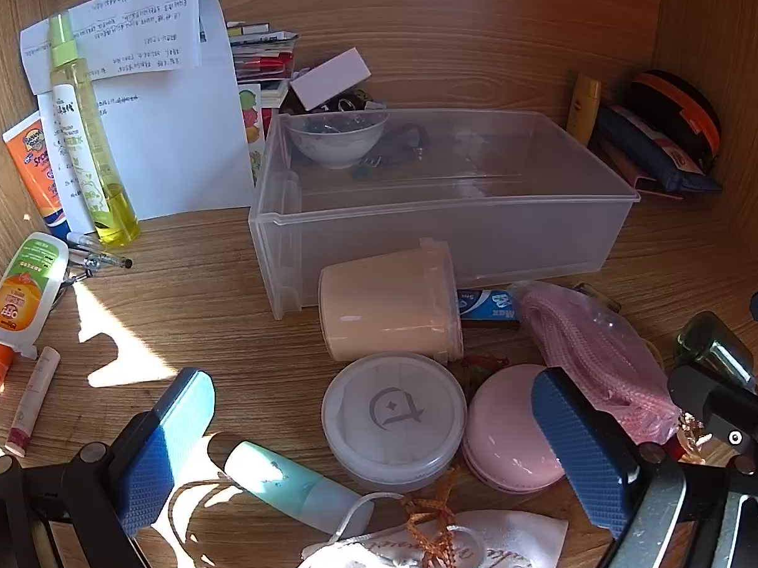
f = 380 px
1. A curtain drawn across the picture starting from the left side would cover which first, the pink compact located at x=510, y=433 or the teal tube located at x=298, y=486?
the teal tube
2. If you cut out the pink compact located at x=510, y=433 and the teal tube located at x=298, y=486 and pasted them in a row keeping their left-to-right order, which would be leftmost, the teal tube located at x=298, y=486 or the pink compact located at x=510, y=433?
the teal tube
